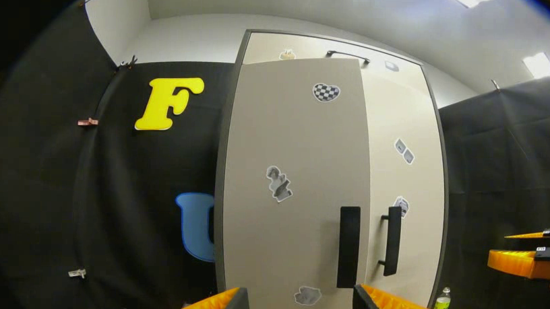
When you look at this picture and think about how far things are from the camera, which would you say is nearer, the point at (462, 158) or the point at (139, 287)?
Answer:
The point at (139, 287).
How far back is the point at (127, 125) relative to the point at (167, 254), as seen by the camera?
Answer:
13.1 centimetres.
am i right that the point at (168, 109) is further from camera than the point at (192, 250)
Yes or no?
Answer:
Yes.
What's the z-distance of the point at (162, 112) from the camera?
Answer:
90.0 centimetres.
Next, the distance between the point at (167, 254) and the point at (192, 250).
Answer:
11.5 centimetres.
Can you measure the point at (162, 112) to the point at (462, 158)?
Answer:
173.1 centimetres.
